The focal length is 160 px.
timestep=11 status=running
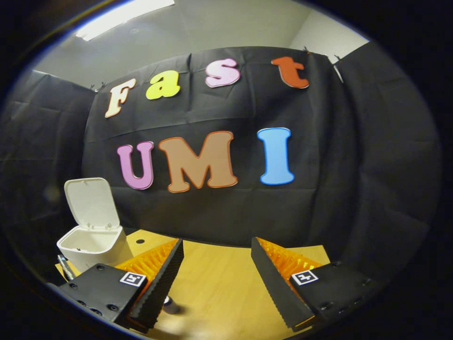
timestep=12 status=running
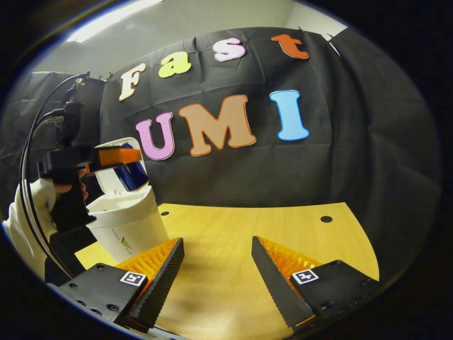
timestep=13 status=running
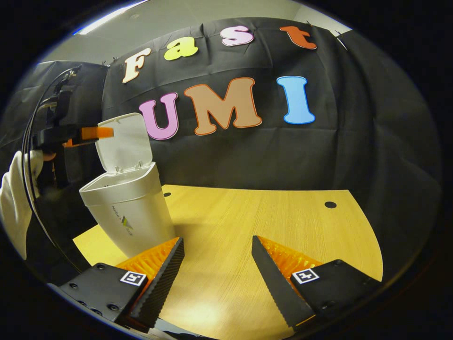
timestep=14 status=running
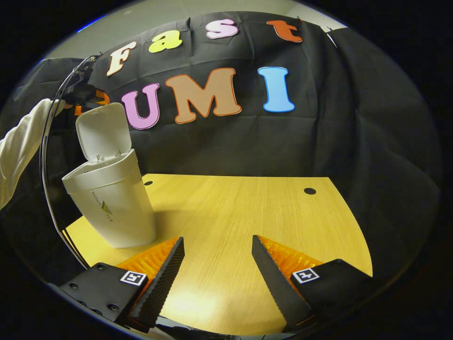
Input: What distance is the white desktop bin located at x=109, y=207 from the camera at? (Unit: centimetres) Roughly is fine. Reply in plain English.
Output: Somewhere near 27 cm.
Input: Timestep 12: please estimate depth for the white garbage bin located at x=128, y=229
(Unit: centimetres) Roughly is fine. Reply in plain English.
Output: It's about 26 cm away.
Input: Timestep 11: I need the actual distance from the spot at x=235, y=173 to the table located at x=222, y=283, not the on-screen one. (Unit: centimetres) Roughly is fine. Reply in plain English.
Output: It's about 51 cm.
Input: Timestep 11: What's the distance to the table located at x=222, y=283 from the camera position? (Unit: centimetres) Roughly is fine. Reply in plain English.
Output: Approximately 41 cm.
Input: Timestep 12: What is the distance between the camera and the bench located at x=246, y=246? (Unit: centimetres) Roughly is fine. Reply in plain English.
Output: That's 45 cm.
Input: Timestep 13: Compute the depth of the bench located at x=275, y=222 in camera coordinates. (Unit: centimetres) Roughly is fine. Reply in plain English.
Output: About 48 cm from the camera.
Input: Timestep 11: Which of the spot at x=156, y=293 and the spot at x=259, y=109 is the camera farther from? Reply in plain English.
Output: The spot at x=259, y=109 lies farther out.
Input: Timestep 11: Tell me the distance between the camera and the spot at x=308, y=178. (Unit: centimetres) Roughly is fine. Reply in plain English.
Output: 62 cm from the camera.
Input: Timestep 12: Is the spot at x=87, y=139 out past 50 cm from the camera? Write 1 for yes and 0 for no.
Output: 1
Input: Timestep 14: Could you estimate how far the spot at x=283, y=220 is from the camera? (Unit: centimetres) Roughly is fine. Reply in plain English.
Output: Roughly 43 cm from the viewpoint.
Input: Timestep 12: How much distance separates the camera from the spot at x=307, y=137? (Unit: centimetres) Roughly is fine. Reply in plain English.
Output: About 65 cm.
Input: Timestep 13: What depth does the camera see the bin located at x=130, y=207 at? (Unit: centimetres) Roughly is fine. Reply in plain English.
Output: It's about 27 cm away.
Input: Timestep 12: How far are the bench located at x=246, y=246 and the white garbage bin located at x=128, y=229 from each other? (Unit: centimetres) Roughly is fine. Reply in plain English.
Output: Just about 37 cm.
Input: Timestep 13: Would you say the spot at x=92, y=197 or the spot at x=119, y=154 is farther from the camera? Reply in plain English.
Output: The spot at x=119, y=154 lies farther out.
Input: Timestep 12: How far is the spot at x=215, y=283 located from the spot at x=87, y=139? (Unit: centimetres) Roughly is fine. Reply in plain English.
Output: Estimated: 140 cm.
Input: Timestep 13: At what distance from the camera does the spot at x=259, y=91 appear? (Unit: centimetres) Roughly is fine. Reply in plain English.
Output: About 64 cm.
